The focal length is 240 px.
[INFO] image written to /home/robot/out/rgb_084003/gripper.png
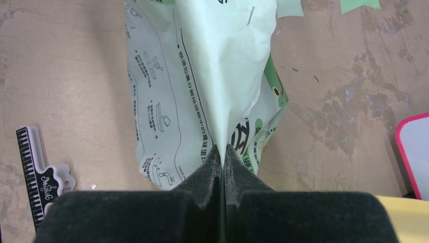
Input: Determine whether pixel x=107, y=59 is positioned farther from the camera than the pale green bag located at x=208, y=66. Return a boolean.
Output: true
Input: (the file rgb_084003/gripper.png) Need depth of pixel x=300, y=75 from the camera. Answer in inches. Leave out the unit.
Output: 13.3
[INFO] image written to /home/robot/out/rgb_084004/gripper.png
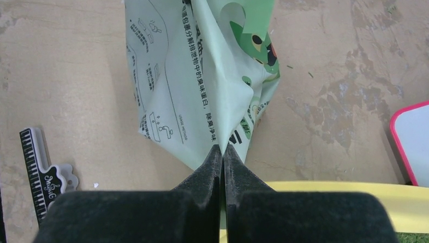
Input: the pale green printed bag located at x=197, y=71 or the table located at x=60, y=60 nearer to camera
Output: pale green printed bag
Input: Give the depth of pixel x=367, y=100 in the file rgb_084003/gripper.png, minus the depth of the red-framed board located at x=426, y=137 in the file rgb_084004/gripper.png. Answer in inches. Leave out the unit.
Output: 1.9
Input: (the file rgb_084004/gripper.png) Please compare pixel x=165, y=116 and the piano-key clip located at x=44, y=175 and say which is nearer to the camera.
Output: pixel x=165, y=116
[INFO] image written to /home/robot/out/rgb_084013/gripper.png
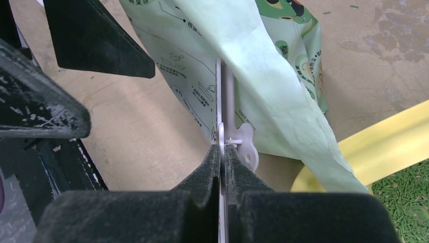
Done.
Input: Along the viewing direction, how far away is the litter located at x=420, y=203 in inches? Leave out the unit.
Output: 9.0
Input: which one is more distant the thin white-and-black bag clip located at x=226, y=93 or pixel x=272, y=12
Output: pixel x=272, y=12
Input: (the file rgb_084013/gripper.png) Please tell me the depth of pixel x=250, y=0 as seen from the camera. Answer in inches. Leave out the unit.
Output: 4.3
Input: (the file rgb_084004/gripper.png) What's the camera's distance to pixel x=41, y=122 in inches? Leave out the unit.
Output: 11.5
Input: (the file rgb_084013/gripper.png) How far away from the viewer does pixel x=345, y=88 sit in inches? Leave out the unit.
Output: 11.1
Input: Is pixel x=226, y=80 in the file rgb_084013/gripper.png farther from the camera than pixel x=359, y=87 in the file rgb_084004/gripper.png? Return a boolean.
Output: false
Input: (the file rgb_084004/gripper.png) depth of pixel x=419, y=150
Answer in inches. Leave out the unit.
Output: 11.8
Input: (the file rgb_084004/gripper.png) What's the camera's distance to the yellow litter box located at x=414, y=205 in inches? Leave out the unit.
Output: 8.1
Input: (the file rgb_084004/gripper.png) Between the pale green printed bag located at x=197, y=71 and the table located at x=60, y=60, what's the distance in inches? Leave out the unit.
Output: 9.4
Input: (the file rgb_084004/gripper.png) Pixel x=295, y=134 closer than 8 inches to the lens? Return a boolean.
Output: false
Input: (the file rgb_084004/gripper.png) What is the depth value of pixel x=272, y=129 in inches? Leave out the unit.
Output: 12.8
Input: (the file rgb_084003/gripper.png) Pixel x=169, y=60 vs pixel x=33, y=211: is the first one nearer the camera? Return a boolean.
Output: true
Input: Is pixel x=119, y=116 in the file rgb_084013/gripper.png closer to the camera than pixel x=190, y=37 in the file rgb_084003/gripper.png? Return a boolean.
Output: false
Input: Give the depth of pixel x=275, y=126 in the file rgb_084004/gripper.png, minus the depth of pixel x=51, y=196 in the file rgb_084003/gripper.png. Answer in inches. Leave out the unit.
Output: 2.8
